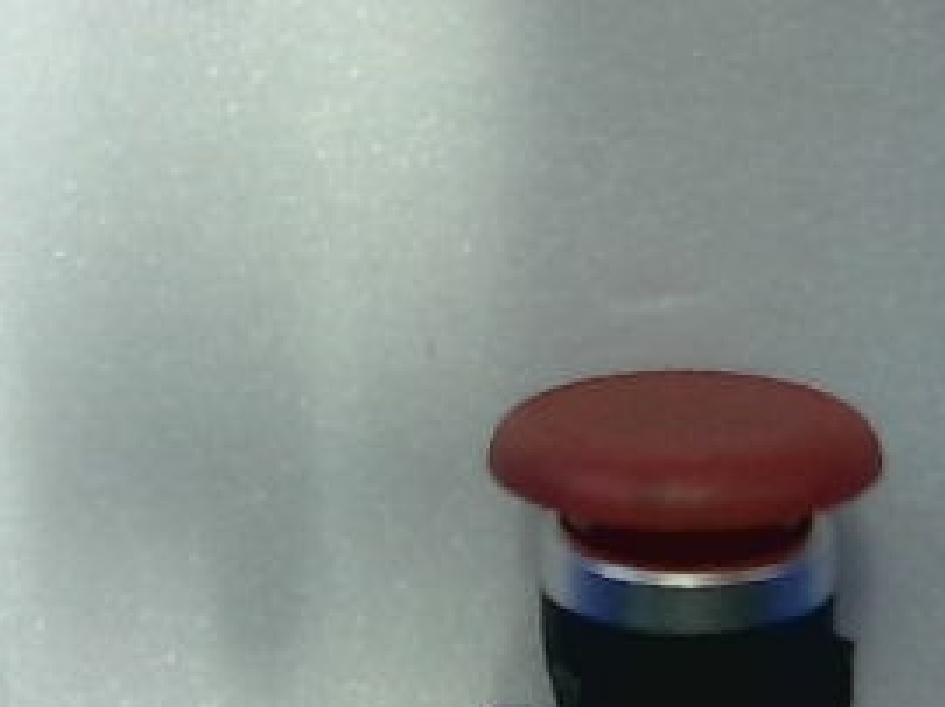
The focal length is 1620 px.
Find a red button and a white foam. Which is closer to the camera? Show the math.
Red button: pixel (684, 453), depth ≈ 14.8 cm
White foam: pixel (327, 127), depth ≈ 17.8 cm
Comparison: 14.8 < 17.8
Answer: red button
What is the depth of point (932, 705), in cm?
18.4
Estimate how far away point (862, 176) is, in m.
0.178
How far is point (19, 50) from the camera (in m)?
0.177
